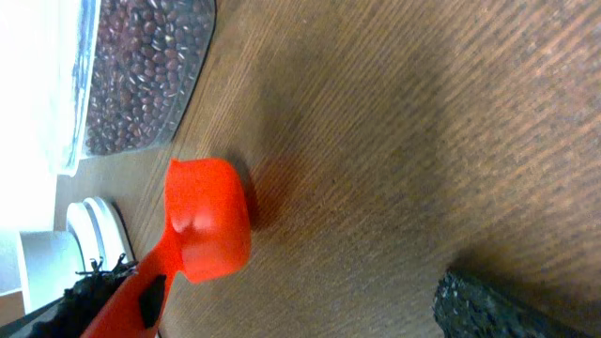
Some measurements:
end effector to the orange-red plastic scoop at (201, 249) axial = 3.5 cm.
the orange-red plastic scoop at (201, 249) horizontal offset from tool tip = 4.2 cm left.
